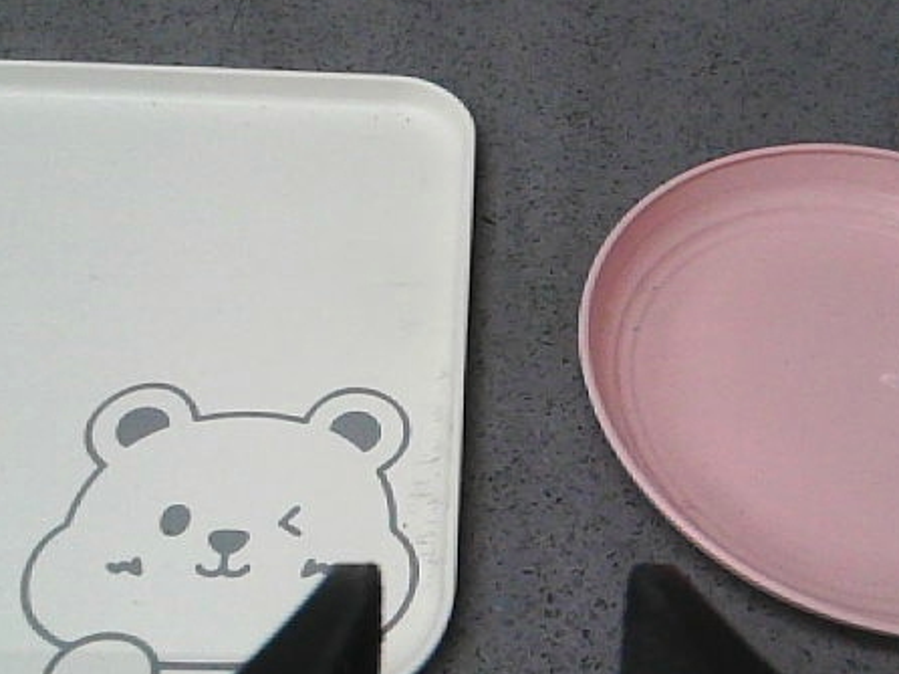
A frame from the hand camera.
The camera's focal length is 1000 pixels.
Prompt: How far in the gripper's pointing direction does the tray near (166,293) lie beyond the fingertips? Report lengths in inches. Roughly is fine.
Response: Looks like 10 inches.

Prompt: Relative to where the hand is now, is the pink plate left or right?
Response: Easy: right.

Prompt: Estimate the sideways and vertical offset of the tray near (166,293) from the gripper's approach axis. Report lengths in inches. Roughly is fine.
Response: The gripper should go 5 inches left and 1 inch down.

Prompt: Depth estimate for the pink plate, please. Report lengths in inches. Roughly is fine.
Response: I'd estimate 14 inches.

